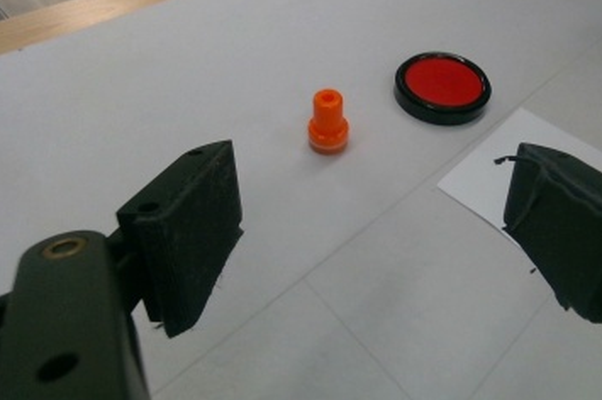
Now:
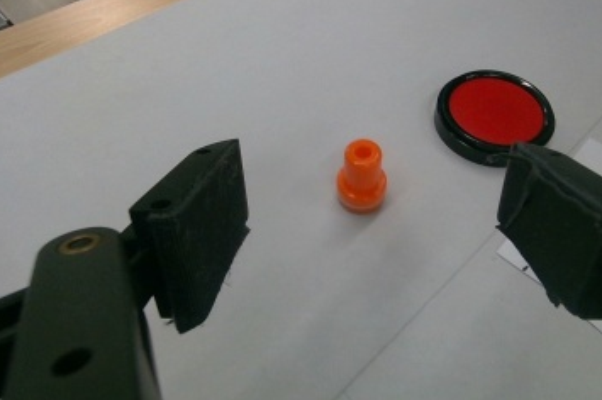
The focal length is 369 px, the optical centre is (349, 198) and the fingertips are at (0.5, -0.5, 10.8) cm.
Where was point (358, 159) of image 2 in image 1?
[323, 102]
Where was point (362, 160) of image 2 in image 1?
[326, 103]
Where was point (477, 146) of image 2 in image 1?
[427, 108]
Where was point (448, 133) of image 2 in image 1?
[404, 98]
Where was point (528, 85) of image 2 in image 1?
[471, 64]
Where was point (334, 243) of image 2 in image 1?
[304, 175]
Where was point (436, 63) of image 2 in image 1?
[399, 48]
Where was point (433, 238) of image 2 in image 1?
[385, 174]
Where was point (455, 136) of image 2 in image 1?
[409, 101]
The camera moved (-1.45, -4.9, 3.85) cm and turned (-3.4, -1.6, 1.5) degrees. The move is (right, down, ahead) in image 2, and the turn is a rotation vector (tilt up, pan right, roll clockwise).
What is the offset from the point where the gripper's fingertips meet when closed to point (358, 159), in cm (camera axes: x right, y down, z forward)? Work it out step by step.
Same point in image 1: (323, 102)
Lens distortion: small
Corrected for the turn = (323, 102) rotated by (3.4, 1.6, -1.5) degrees = (330, 79)
Shift in y = 79 - 159 = -80 px
Pixels from centre = 79 - 198 = -119 px
Depth = (focal length * move down - pixels from centre * move ahead) / shift = (369 * (-4.9) - (-119) * 3.85) / (-80) = (-1808.1 - (-458.15)) / (-80) = -1349.95 / (-80) = 16.9 cm
Right of the camera = (x - centre x) * depth / focal length = (358 - 349) * 16.9 / 369 = 0.4 cm
Down from the camera = (y - centre y) * depth / focal length = (159 - 198) * 16.9 / 369 = -1.8 cm
From the fingertips = (right, down, depth) - fingertips = (0.4, -1.8, 16.9) - (0.5, -0.5, 10.8) = (-0.1, -1.3, 6.1) cm
If I closed now, would that point be between the fingertips? no
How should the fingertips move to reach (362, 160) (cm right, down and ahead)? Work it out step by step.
Same point in image 1: (326, 103)
Lens distortion: small
Corrected for the turn = (326, 103) rotated by (3.4, 1.6, -1.5) degrees = (333, 80)
Shift in y = 80 - 160 = -80 px
Pixels from centre = 80 - 198 = -118 px
Depth = (focal length * move down - pixels from centre * move ahead) / shift = (369 * (-4.9) - (-118) * 3.85) / (-80) = (-1808.1 - (-454.3)) / (-80) = -1353.8 / (-80) = 16.9 cm
Right of the camera = (x - centre x) * depth / focal length = (362 - 349) * 16.9 / 369 = 0.6 cm
Down from the camera = (y - centre y) * depth / focal length = (160 - 198) * 16.9 / 369 = -1.7 cm
From the fingertips = (right, down, depth) - fingertips = (0.6, -1.7, 16.9) - (0.5, -0.5, 10.8) = (0.1, -1.2, 6.1) cm
If I closed now, would that point be between the fingertips? no
